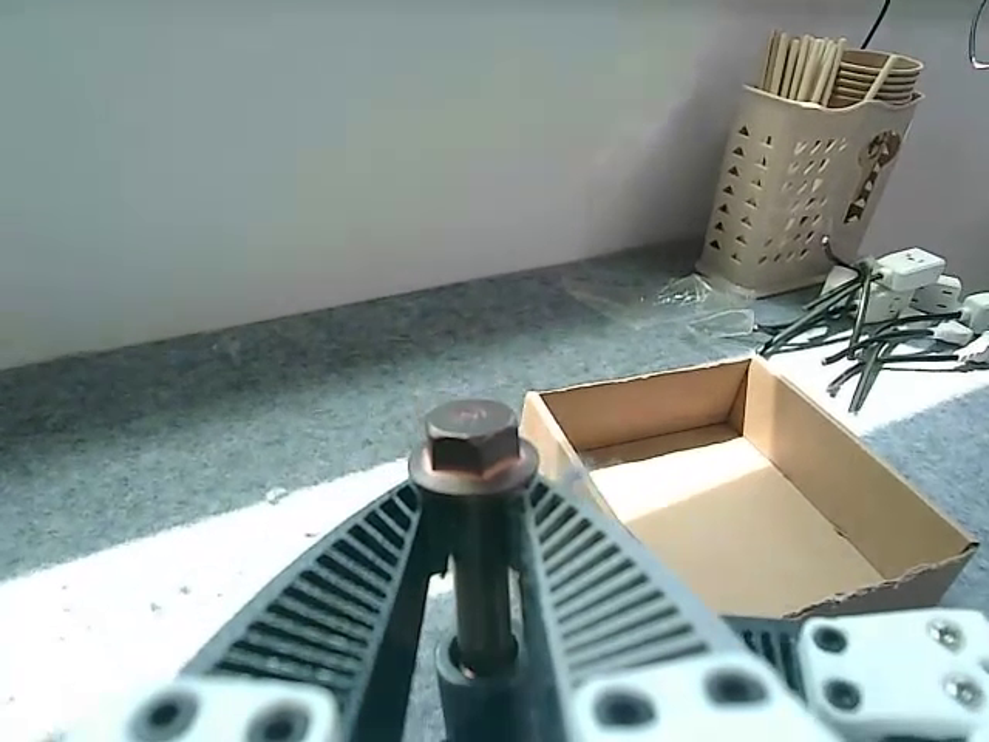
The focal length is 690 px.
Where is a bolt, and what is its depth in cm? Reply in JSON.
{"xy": [472, 441], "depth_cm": 9.8}
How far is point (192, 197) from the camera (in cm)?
43.2
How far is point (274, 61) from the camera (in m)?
0.414
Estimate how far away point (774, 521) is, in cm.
37.3
